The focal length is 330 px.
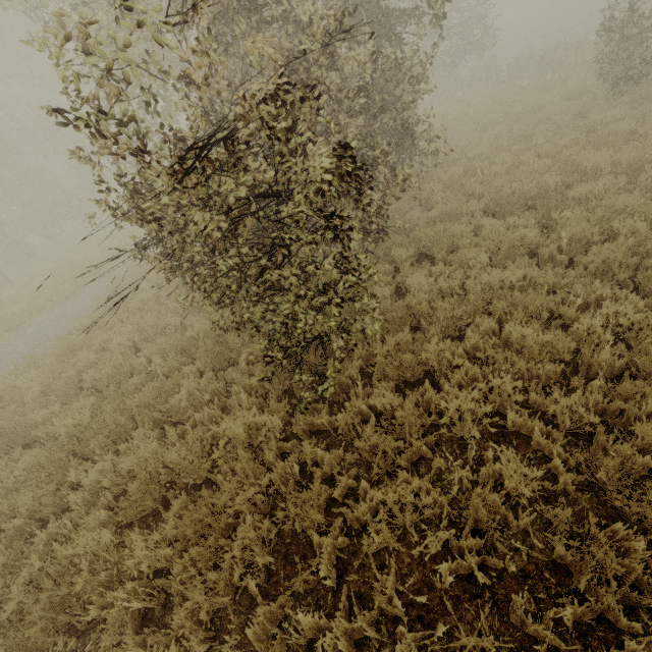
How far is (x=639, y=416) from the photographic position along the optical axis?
3.33 m

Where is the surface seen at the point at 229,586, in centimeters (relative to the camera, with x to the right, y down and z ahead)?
(-95, 257, 322)

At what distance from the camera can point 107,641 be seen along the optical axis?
3.04 m

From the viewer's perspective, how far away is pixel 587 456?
316cm

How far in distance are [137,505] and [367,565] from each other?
283 cm

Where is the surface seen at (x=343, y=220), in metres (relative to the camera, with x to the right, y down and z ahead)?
(0.12, -0.72, 2.23)

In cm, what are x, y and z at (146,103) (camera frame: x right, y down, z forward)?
(-156, -193, 283)

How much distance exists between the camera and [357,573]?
10.4 ft

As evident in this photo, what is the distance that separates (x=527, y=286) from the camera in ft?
18.1

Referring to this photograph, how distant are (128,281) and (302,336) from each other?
936cm

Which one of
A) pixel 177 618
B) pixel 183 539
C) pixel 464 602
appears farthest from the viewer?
pixel 183 539

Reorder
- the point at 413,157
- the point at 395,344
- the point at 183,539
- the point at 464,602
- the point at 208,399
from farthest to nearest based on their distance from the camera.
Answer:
the point at 413,157
the point at 208,399
the point at 395,344
the point at 183,539
the point at 464,602

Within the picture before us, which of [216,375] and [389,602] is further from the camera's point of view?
[216,375]

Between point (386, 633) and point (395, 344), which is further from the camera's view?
point (395, 344)

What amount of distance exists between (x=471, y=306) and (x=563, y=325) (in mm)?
1408

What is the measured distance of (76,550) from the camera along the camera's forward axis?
358 cm

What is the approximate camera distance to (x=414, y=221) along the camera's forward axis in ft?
27.4

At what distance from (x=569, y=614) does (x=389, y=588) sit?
1.31 metres

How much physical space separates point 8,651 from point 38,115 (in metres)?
21.7

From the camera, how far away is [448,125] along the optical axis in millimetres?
14781

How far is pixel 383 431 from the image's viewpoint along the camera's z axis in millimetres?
3951

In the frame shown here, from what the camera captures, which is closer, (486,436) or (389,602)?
(389,602)

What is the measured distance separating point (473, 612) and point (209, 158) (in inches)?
166
